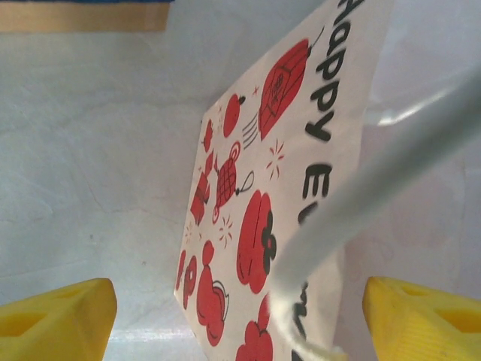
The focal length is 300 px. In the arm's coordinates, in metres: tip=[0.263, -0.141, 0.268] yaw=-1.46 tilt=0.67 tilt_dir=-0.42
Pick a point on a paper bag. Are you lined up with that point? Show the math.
Paper bag: at (279, 142)
Going straight down, the gripper lands at: (153, 237)
Gap right in the picture ≈ 0.039 m
Gap up in the picture ≈ 0.060 m
Picture right, in the arm's axes = (cos(yaw), sin(yaw)) = (cos(-1.46), sin(-1.46)) = (0.111, -0.994)
Picture up, in the arm's axes = (-sin(yaw), cos(yaw)) = (0.994, 0.111)
Move = gap right × picture right + gap up × picture up = 0.039 × (0.111, -0.994) + 0.060 × (0.994, 0.111) = (0.064, -0.032) m
New position = tip + move = (0.263, -0.141) + (0.064, -0.032) = (0.327, -0.173) m
Length of the move = √(0.064² + (-0.032)²) = 0.072 m
Lined up (within 0.02 m)? 0.072 ≥ 0.02, so no
